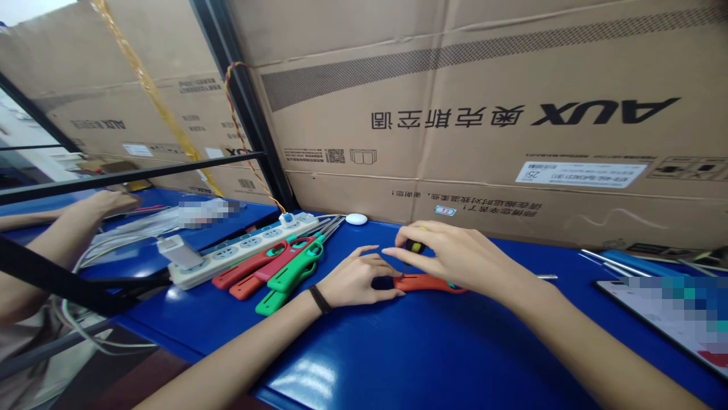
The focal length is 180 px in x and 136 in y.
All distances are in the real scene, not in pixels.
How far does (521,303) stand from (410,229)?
11.5 cm

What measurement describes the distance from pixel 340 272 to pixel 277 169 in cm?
39.9

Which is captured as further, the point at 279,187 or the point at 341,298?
the point at 279,187

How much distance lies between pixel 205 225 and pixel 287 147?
0.377 meters

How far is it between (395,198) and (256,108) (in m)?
0.403

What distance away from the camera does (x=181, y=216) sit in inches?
22.19

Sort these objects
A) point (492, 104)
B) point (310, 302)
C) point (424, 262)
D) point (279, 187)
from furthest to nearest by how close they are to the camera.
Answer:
1. point (279, 187)
2. point (492, 104)
3. point (310, 302)
4. point (424, 262)

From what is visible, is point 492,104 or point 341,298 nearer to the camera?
point 341,298

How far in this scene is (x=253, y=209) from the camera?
60.5 cm

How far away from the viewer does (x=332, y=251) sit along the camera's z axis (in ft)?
1.355

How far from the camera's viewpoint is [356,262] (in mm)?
269

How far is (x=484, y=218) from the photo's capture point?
1.300 ft

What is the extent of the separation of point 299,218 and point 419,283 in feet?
1.118

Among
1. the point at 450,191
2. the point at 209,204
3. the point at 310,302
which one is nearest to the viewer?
the point at 310,302

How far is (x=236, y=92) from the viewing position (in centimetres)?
38.4

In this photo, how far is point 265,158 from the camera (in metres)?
0.466

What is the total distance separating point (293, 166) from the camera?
0.484m

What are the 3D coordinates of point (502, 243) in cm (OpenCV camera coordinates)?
(32.0, 11.8, 41.1)

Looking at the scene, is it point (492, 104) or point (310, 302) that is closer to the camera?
point (310, 302)

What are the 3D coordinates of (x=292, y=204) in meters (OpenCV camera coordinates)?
(-0.224, 0.000, 0.579)

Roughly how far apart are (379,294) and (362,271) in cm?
5.3

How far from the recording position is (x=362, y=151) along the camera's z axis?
38.8cm

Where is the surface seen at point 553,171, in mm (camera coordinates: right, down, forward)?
(316, -73, 294)
